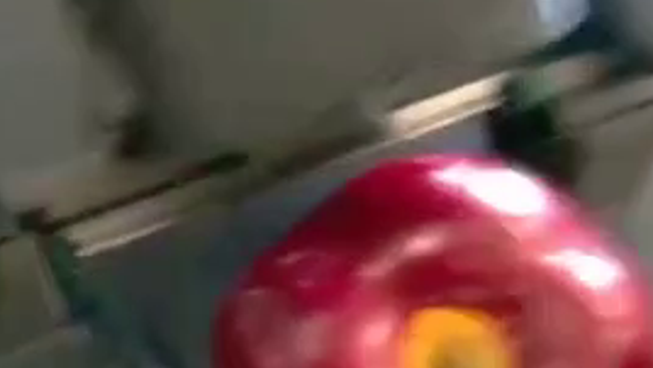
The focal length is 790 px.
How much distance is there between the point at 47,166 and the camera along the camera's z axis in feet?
0.659

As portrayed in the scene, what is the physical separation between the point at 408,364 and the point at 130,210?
71 millimetres

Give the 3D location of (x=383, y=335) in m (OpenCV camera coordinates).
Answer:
(0.008, 0.020, 0.102)

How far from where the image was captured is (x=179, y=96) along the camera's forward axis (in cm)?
9.8

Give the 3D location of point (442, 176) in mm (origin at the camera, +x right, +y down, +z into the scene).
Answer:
(17, -1, 113)

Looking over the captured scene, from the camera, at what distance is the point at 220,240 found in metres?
0.191

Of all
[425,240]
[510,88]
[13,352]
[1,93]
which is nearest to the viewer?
[425,240]

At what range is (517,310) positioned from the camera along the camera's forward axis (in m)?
0.103

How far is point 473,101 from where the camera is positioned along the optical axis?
163mm

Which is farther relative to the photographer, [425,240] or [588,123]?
[588,123]

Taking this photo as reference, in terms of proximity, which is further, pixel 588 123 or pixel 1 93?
pixel 1 93

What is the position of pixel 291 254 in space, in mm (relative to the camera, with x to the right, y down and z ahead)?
(-5, 10, 112)

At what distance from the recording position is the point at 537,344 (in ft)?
0.334

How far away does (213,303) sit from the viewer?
0.185m

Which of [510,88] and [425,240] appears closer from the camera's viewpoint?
[425,240]

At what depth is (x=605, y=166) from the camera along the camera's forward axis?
0.162 metres

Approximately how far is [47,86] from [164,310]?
0.070m

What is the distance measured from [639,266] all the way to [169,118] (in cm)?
13.8

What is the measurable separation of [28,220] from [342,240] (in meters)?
0.066

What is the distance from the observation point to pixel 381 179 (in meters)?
0.115

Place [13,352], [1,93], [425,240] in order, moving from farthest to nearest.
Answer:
[1,93] > [13,352] > [425,240]

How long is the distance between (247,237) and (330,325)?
0.091 metres
